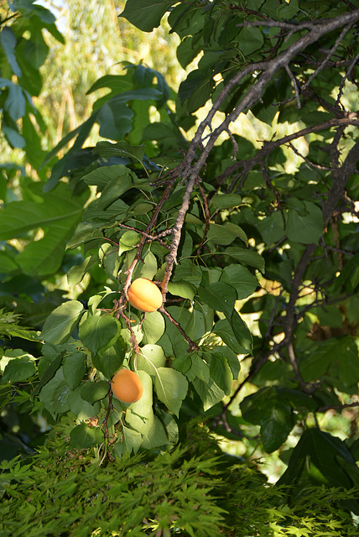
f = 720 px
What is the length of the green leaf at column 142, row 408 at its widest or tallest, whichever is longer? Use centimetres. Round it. 9
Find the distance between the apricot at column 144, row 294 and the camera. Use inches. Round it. 35
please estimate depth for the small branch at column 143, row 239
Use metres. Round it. 0.93
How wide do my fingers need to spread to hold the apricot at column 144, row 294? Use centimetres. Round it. 5
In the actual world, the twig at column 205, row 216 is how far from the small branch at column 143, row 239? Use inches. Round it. 6
